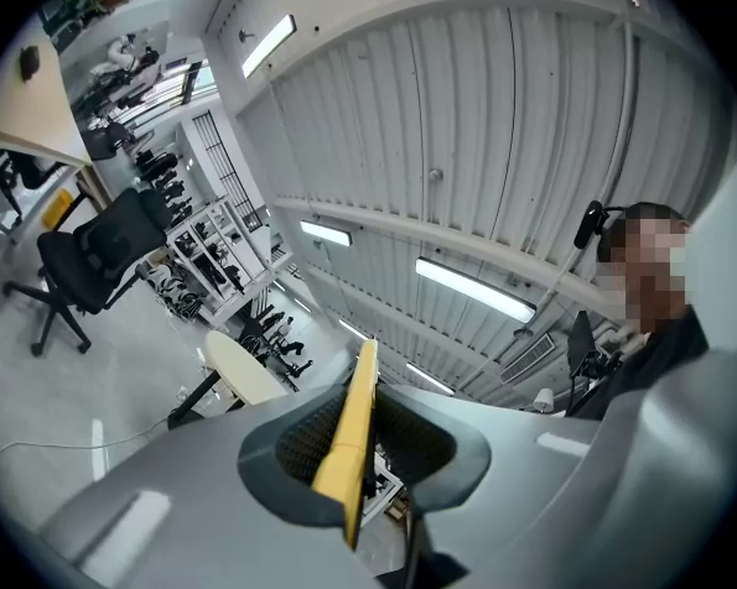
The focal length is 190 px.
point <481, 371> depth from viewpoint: 3.053 m
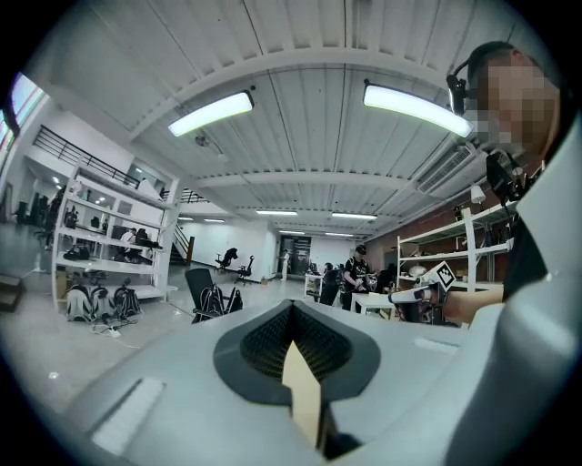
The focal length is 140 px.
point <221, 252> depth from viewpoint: 5.158 m
